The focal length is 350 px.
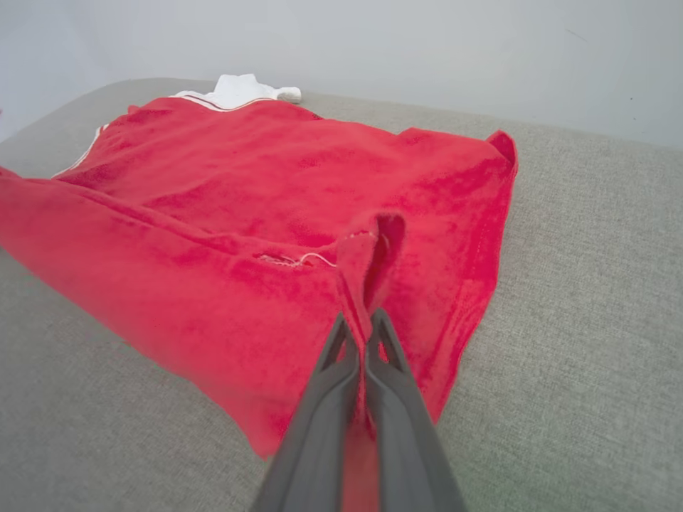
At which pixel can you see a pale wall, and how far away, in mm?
(402,43), 517 mm

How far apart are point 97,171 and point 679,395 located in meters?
0.419

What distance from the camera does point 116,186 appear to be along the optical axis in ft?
0.974

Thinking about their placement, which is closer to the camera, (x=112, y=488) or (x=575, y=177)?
(x=112, y=488)

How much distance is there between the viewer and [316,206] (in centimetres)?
23.0

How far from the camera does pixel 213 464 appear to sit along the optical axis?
151 mm

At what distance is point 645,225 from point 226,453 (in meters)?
0.261

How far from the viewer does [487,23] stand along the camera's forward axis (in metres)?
0.446

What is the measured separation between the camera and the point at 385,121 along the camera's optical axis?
336mm

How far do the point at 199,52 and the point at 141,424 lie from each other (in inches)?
30.16

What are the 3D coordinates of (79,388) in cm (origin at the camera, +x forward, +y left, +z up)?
(19.1, 14.5, -7.3)

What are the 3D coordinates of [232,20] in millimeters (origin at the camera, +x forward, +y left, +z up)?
(643, 190, 411)

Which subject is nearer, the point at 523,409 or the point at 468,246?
the point at 523,409

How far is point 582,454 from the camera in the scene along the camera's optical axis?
0.126 m

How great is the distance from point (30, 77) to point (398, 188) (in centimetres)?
112.5

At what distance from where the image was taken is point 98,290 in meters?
0.182

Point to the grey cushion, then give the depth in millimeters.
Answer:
(649, 285), 169 millimeters

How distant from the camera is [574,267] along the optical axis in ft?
0.601

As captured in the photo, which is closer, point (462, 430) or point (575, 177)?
point (462, 430)
